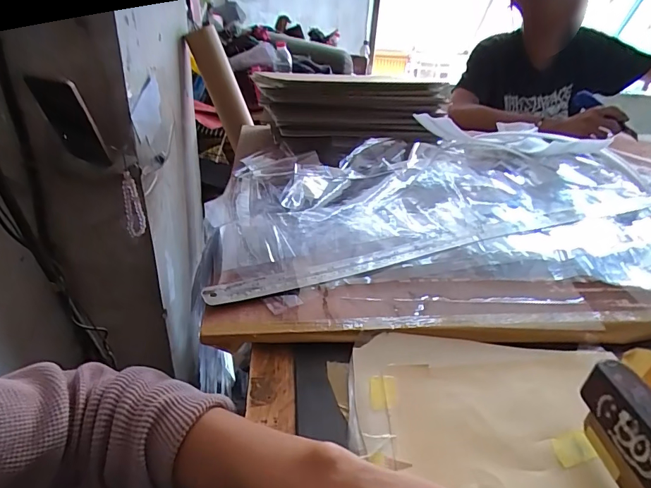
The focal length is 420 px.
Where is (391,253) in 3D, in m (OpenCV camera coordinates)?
(0.069, 0.010, 0.442)

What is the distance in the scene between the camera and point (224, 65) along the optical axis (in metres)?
0.986

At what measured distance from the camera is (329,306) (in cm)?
37.4

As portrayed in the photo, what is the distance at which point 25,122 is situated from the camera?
2.205ft

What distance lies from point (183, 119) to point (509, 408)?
3.240 ft

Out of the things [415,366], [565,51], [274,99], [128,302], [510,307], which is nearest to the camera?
[415,366]

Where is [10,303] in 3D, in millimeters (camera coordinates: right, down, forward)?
(-543, 103, 730)

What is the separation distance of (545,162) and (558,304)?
433 mm

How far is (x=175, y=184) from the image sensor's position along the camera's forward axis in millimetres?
1017

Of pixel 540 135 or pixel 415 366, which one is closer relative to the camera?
pixel 415 366

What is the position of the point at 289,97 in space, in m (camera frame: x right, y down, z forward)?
(-0.061, -0.250, 0.724)

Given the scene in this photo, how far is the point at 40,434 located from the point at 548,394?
34.7cm

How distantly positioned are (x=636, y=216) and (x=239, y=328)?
0.563m

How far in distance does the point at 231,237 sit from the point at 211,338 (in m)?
0.185

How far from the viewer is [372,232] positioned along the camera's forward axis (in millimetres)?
492

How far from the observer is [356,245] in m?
0.457

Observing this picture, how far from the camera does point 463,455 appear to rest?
0.911 feet

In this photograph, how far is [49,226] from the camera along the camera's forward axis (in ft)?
2.492

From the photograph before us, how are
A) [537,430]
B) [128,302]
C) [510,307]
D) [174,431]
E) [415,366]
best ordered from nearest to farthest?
[174,431]
[537,430]
[415,366]
[510,307]
[128,302]

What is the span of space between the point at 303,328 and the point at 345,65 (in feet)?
4.766

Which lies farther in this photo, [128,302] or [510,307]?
[128,302]

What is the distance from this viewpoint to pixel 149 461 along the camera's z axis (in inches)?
9.95

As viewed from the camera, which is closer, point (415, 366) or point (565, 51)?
point (415, 366)
